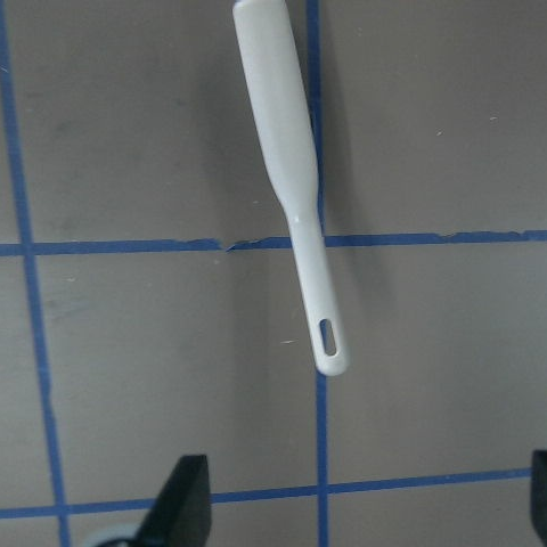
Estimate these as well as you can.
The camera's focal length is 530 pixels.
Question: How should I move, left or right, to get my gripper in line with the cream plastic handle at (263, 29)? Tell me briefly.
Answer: Left, I think.

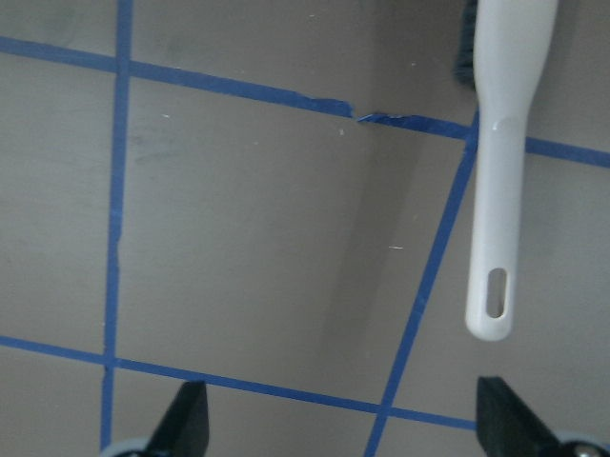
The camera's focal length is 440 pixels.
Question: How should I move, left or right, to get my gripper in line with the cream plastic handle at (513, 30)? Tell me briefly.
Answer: Right, I think.

